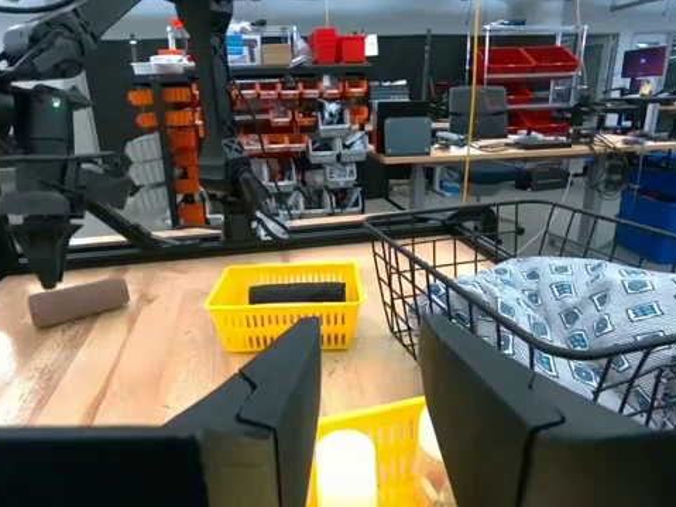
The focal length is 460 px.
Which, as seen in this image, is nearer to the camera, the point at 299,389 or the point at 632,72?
the point at 299,389

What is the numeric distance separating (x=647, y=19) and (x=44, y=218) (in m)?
5.271

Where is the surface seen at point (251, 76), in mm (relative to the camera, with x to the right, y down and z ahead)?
(-409, -833, 2148)

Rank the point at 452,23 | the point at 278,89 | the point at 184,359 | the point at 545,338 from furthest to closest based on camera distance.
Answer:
the point at 452,23 → the point at 278,89 → the point at 184,359 → the point at 545,338

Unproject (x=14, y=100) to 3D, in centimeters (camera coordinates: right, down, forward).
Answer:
(-32.2, -15.2, 44.2)

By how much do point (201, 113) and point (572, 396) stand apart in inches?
26.87

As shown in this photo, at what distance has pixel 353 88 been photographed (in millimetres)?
2177

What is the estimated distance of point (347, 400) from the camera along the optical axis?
1.219 feet

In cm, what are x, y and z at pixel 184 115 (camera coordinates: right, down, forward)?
(-79.2, -71.0, 232.3)

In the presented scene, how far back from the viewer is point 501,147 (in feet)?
8.057

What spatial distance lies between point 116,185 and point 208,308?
19.1cm

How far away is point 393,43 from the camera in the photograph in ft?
12.694

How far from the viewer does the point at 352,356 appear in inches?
17.29

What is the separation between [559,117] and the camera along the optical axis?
3.235 metres

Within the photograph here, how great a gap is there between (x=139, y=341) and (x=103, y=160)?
0.209 m

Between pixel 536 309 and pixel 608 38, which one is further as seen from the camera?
pixel 608 38

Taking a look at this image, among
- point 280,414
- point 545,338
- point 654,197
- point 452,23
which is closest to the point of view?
point 280,414

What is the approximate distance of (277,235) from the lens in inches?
29.89

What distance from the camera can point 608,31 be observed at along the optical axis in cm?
422.2

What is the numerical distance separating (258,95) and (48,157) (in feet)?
5.980

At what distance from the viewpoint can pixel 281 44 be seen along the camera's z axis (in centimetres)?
220.7

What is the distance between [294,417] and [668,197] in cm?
324.8

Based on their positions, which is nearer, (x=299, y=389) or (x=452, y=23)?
(x=299, y=389)
